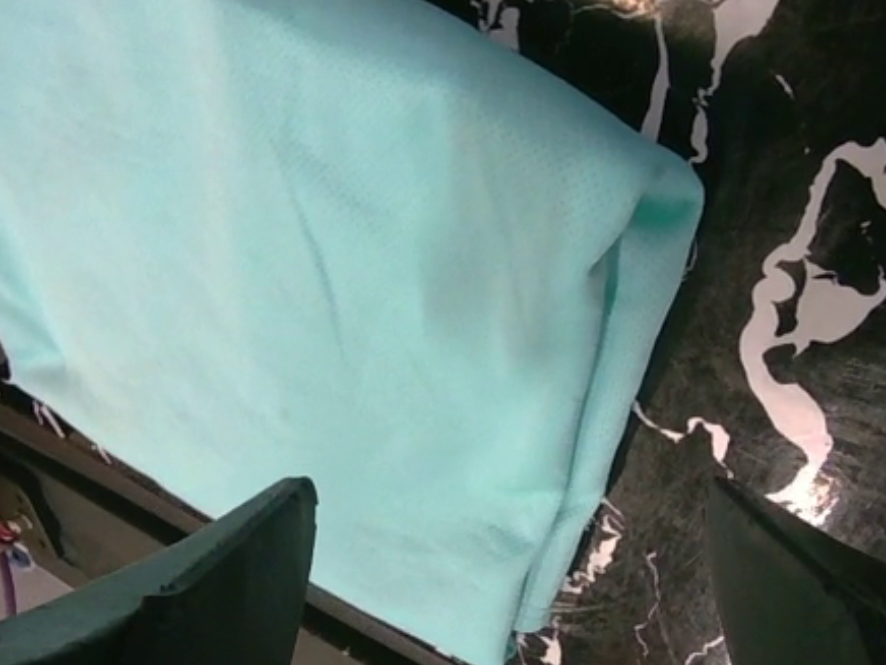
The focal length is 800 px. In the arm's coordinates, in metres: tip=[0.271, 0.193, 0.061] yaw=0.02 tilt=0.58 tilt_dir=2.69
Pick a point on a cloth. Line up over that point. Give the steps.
Cloth: at (279, 226)
Spot straight below the gripper: (589, 399)
Gap right in the picture ≈ -0.074 m
Gap up in the picture ≈ 0.028 m
Picture right, in the arm's axes = (cos(yaw), sin(yaw)) = (cos(0.02), sin(0.02)) = (1.000, 0.020)
Picture up, in the arm's axes = (-sin(yaw), cos(yaw)) = (-0.020, 1.000)
Move = gap right × picture right + gap up × picture up = -0.074 × (1.000, 0.020) + 0.028 × (-0.020, 1.000) = (-0.075, 0.027) m
New position = tip + move = (0.271, 0.193) + (-0.075, 0.027) = (0.196, 0.220) m
Distance to move = √((-0.075)² + 0.027²) = 0.080 m
Lined up before the move (within 0.02 m)? 0.080 ≥ 0.02, so no
